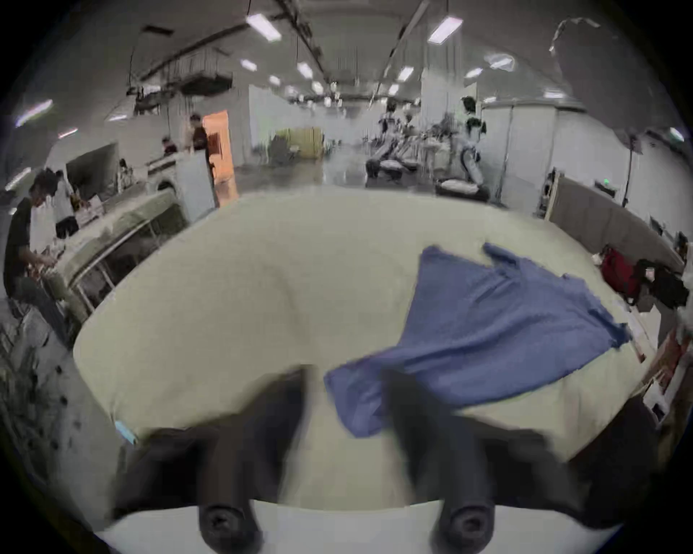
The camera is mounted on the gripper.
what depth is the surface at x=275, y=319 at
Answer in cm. 30.2 cm
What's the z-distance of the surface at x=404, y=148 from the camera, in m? 4.187 m
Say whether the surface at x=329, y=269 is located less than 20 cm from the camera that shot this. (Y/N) N
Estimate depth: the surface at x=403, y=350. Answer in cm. 24.8 cm
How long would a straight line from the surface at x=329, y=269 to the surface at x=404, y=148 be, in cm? 509.0 cm
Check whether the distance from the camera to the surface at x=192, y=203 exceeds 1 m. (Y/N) Y
